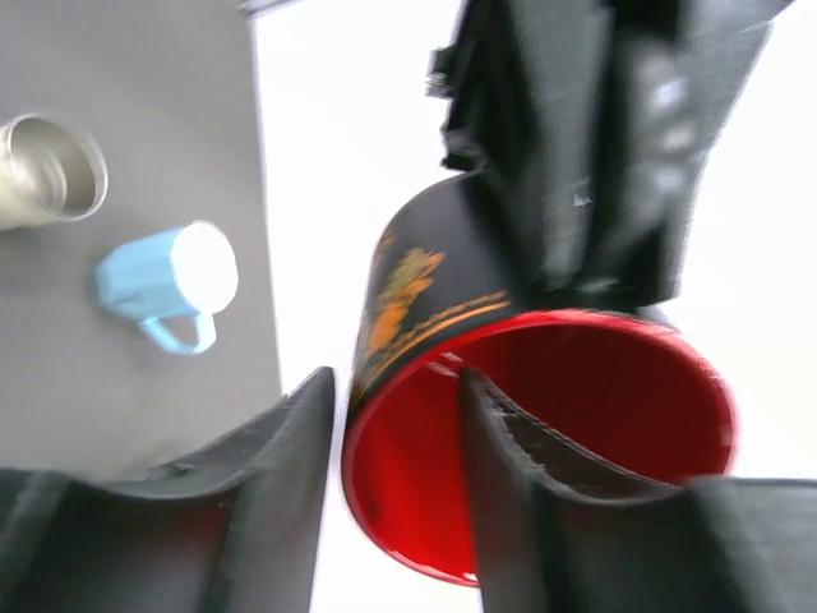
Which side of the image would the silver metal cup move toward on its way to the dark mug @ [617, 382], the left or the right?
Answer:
right
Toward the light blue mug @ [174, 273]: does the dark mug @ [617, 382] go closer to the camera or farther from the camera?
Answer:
farther
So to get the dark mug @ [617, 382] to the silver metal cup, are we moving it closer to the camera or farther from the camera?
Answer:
farther
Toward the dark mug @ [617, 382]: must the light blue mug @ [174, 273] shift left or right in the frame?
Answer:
right
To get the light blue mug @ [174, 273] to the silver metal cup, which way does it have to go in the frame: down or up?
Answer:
up
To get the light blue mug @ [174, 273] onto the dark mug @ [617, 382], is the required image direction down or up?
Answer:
down
